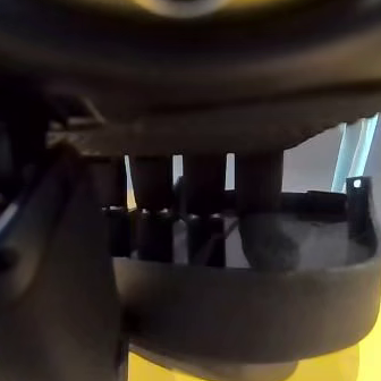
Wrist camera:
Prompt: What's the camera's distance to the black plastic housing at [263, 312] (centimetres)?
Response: around 8.7 centimetres

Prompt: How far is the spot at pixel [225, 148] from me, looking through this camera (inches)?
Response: around 3.2 inches

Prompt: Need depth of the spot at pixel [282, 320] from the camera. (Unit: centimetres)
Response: around 8.7 centimetres

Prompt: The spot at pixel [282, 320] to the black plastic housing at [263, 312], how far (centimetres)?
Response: around 0.5 centimetres

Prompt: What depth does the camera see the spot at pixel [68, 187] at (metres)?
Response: around 0.059 metres

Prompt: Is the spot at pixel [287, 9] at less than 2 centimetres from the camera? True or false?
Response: false

